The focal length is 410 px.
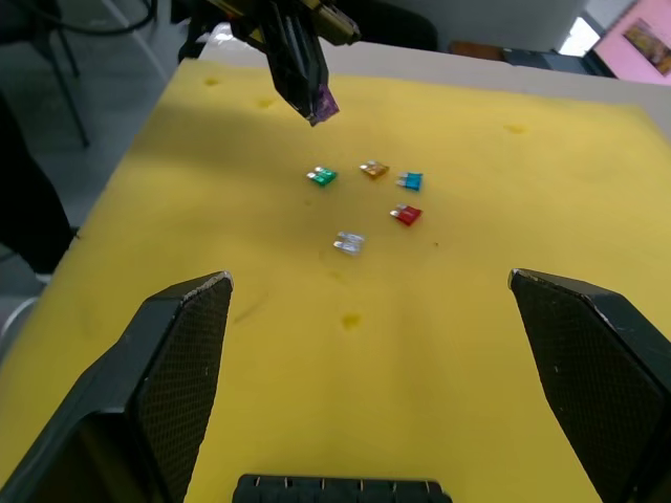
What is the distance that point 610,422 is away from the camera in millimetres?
67

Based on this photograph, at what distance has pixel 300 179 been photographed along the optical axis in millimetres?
335

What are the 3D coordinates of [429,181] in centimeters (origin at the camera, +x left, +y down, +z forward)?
(-8.3, -6.1, 35.5)

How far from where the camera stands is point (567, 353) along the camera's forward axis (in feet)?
0.257

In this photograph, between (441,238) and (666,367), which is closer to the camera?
(666,367)

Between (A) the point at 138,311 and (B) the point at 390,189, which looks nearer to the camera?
(A) the point at 138,311

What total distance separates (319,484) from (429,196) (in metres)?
0.236

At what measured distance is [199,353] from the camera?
0.079 metres

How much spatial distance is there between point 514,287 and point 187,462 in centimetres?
8.2

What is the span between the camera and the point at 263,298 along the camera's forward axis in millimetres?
260

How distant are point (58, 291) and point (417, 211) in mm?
254

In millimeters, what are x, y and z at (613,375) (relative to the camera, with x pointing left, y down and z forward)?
(-45, 20, 66)

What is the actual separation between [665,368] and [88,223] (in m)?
0.320

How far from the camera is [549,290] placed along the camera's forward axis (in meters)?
0.084

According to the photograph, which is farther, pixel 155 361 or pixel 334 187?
pixel 334 187

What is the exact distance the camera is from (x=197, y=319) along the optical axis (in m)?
0.080

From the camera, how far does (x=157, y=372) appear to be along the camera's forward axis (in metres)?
0.062

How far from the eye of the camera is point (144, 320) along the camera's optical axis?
0.226ft

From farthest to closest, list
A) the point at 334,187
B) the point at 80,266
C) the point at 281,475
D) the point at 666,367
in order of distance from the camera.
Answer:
the point at 334,187, the point at 80,266, the point at 281,475, the point at 666,367

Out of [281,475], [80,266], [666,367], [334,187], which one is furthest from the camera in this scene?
[334,187]

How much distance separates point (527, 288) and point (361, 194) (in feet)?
0.810

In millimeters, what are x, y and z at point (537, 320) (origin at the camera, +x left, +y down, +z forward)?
(-45, 15, 90)
